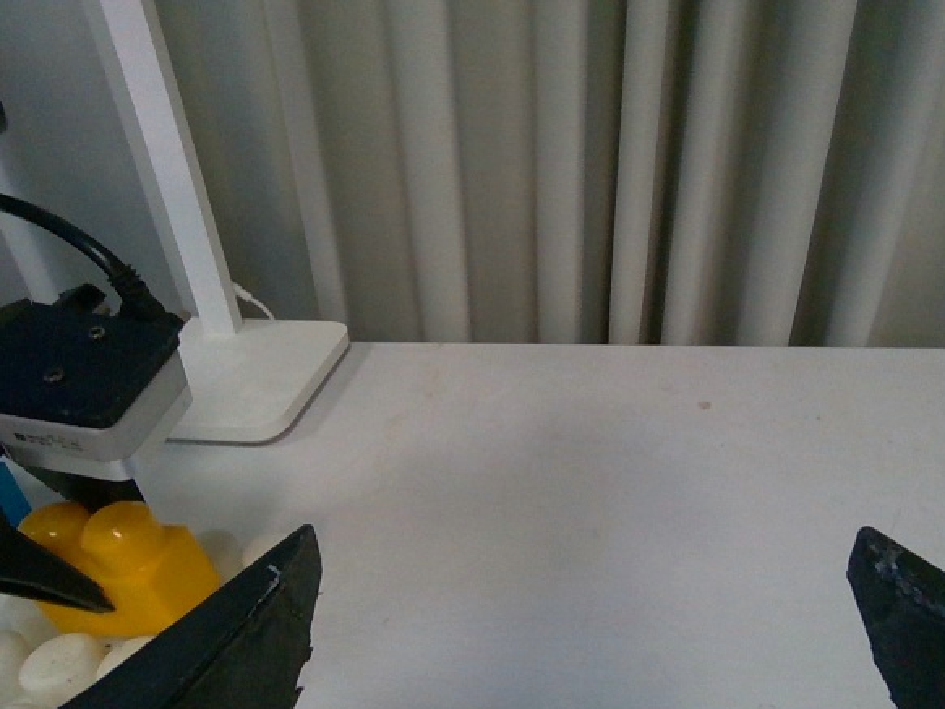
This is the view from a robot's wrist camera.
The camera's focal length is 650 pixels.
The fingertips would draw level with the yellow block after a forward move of 106 mm.
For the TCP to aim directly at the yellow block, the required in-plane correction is 152 mm left and 112 mm down.
